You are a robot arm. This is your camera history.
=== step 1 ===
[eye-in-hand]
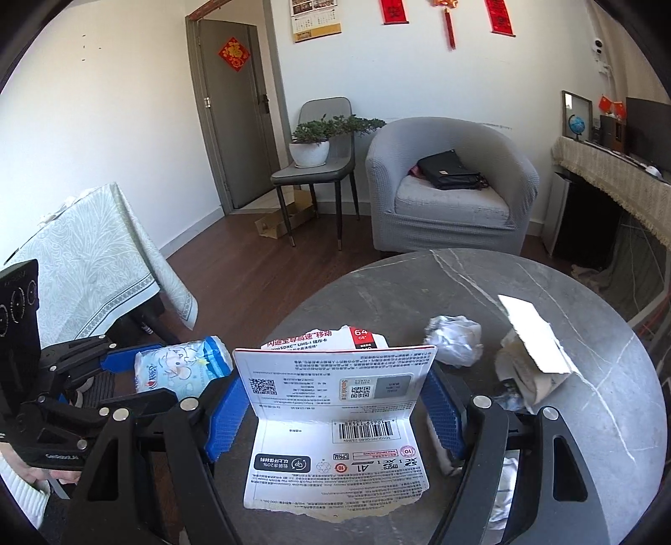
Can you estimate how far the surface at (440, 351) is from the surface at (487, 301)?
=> 12.1 cm
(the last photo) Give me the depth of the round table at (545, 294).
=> 24.3 cm
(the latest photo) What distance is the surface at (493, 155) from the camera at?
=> 91.1 cm
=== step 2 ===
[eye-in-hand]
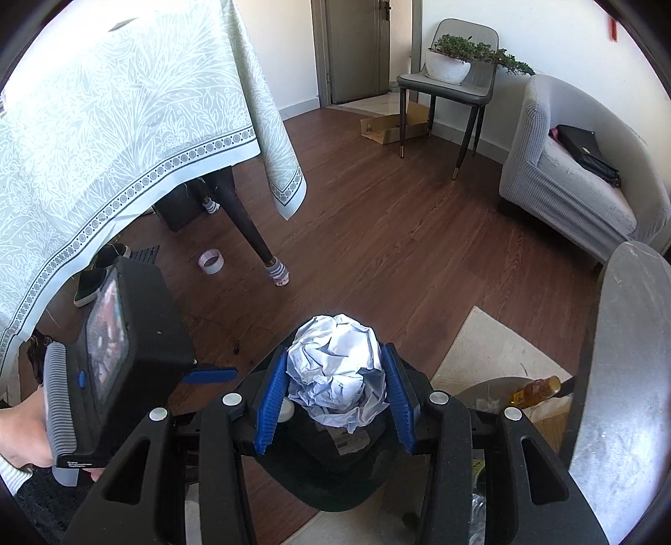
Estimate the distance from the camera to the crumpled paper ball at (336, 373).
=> 10.0 cm
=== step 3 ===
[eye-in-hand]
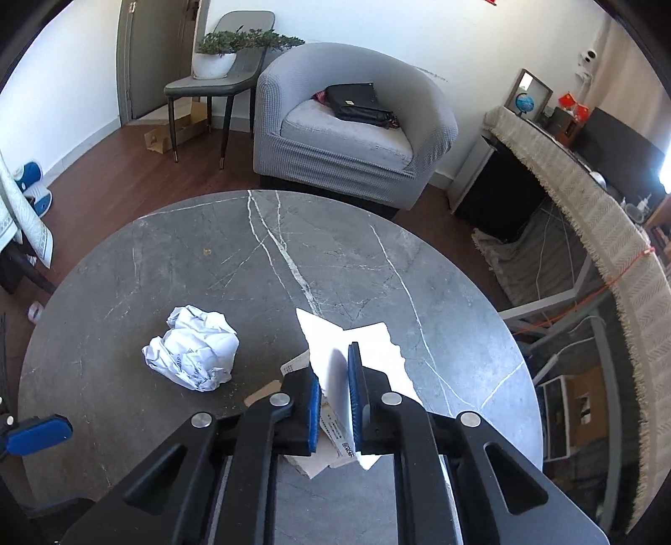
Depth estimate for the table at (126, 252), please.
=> 17.2 cm
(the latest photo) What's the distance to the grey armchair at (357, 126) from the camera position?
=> 83.3 cm
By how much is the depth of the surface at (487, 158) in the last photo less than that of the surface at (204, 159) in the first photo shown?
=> 82.5 cm
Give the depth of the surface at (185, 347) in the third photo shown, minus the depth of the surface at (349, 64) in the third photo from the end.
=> -100.4 cm
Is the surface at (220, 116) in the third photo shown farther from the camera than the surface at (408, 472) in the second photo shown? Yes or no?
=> yes
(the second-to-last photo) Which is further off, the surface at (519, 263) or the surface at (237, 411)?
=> the surface at (519, 263)
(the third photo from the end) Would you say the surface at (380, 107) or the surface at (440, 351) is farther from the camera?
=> the surface at (380, 107)
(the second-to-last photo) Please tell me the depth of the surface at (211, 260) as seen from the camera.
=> 79.1 cm
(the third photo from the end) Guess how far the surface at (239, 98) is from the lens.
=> 189.3 cm
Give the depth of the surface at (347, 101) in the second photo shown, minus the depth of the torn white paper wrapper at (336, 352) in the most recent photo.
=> 177.3 cm
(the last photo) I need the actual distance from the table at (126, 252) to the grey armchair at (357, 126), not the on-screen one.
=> 90.5 cm
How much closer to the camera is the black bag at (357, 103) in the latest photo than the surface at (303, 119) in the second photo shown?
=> 75.0 cm
